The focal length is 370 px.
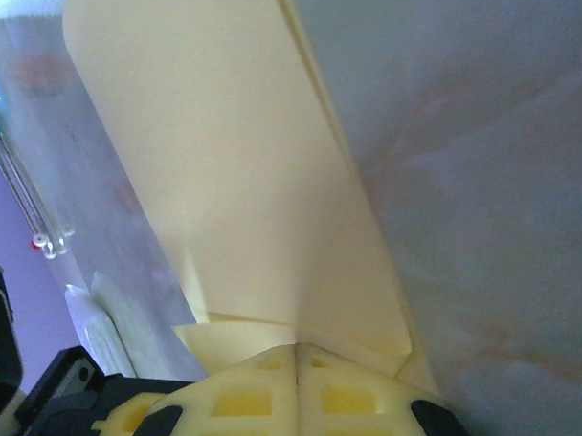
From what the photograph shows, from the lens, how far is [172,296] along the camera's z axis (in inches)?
6.26

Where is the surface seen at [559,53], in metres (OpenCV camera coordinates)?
(0.026, -0.016, 0.036)

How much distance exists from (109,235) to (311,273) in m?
0.159

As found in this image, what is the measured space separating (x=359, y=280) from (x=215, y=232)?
5.0 centimetres

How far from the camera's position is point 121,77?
11.2cm

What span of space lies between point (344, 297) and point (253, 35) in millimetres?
52

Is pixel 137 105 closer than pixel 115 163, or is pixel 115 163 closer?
pixel 137 105

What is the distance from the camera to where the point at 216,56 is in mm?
75

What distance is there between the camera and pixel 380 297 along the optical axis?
2.64 inches

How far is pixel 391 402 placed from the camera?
0.209ft

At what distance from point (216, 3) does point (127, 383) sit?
0.136m

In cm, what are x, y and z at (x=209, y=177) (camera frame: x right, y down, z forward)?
(-2.1, -1.0, 9.6)

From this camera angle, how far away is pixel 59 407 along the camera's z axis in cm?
13.4

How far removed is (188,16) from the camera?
0.077 m

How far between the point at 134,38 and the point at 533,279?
0.103 m

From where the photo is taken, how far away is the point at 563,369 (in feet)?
0.157

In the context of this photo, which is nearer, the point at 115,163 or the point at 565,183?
the point at 565,183

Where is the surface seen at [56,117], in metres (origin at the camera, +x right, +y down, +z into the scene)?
(-0.120, -0.052, 0.189)

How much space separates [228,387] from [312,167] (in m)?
0.044

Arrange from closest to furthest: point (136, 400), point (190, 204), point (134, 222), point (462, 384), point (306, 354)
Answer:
1. point (462, 384)
2. point (306, 354)
3. point (190, 204)
4. point (136, 400)
5. point (134, 222)

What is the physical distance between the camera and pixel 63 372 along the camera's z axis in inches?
6.20

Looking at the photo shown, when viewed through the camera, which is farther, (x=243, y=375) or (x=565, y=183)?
(x=243, y=375)

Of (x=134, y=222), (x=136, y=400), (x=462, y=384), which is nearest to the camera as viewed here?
(x=462, y=384)
